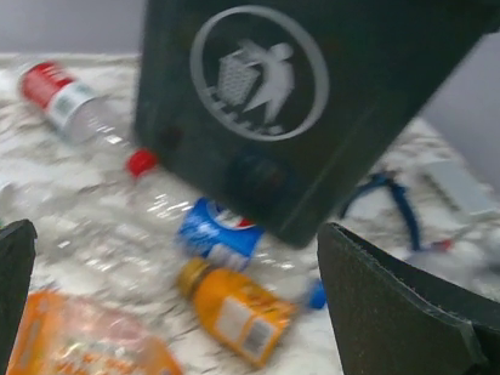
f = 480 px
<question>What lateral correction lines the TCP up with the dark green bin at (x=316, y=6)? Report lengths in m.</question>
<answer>right: 0.099 m</answer>
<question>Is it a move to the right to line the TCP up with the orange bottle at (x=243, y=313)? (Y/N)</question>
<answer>Y</answer>
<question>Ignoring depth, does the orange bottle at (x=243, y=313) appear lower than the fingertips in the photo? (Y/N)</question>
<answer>Y</answer>
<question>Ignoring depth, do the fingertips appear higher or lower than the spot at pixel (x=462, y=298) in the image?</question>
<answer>higher</answer>
